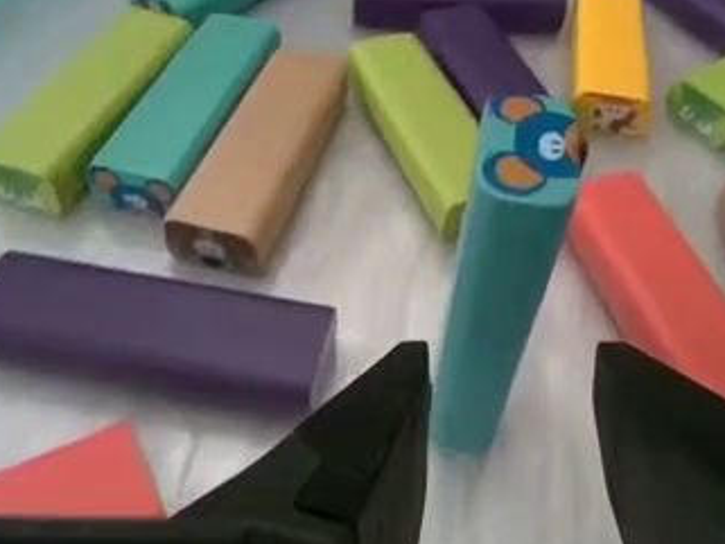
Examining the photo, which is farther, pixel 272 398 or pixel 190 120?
pixel 190 120

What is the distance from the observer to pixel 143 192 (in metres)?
0.190

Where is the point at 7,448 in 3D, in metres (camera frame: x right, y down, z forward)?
(-0.072, 0.036, 0.156)

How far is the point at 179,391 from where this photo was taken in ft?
0.511

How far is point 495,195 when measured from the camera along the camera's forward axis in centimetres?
10.2

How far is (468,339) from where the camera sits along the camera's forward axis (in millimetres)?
125

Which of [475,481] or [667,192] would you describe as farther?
[667,192]

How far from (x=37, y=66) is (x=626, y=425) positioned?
219mm

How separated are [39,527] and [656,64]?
257 mm

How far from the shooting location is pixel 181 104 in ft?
0.668

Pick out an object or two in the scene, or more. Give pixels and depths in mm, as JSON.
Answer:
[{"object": "brown block", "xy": [251, 161], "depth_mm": 190}, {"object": "green block", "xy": [59, 118], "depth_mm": 199}, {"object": "teal block", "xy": [502, 285], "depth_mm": 113}, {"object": "purple block", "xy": [150, 330], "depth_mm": 158}, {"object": "red block", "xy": [48, 477], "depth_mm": 136}]

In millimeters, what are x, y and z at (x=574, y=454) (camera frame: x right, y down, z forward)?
(46, 40, 156)

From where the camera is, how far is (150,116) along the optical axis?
200mm

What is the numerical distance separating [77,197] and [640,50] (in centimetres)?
17.6

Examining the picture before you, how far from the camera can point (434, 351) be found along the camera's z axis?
0.565 feet

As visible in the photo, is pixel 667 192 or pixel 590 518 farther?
pixel 667 192

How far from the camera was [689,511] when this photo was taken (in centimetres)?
7.0

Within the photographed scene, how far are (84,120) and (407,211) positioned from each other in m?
0.089
